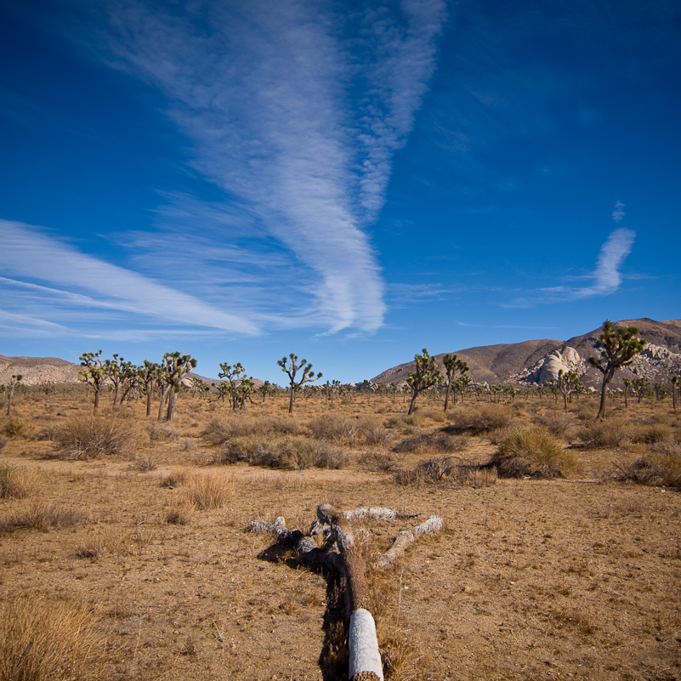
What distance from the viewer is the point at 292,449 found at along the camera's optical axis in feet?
49.6

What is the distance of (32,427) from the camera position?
20672 millimetres

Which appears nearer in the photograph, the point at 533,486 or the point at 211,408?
the point at 533,486

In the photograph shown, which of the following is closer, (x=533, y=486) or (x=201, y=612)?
(x=201, y=612)

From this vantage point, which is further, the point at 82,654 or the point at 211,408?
the point at 211,408

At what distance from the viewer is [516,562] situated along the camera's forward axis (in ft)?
20.4

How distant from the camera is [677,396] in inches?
2731

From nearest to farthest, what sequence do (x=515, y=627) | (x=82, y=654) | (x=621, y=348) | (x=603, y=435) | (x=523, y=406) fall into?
(x=82, y=654) < (x=515, y=627) < (x=603, y=435) < (x=621, y=348) < (x=523, y=406)

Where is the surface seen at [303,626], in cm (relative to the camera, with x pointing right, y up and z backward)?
(-41, -313, -456)

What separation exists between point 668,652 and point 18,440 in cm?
2351

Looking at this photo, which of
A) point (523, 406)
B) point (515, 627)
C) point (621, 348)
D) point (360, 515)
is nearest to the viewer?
point (515, 627)

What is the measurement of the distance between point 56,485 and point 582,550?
12088 mm

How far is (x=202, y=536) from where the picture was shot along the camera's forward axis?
7438mm

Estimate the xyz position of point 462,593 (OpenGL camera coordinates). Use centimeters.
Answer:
(155, -322, -529)

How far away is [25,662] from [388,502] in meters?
7.66

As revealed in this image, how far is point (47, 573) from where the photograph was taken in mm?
5625

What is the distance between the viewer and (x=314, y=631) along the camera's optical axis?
445 cm

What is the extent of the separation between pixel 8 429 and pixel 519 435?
22.4m

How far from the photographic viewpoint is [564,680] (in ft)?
11.9

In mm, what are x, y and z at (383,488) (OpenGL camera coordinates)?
(1150, -4001, -11266)

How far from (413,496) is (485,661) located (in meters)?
6.45

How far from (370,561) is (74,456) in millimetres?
13426

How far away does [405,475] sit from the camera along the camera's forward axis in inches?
467
